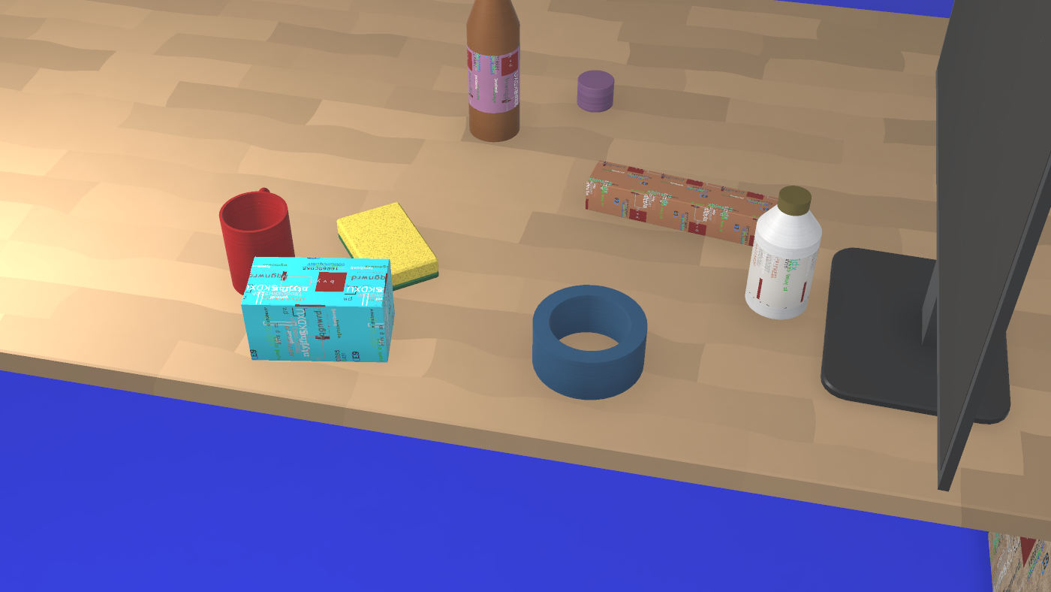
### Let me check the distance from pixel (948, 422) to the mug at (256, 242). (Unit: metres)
0.653

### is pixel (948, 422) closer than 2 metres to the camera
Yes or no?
yes

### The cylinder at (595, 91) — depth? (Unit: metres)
1.478

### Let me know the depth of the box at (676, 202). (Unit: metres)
1.305

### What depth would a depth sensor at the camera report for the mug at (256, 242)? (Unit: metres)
1.194

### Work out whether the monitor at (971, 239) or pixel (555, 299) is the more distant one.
pixel (555, 299)

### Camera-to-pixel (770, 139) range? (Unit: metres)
1.458

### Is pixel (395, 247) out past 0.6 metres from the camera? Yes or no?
yes

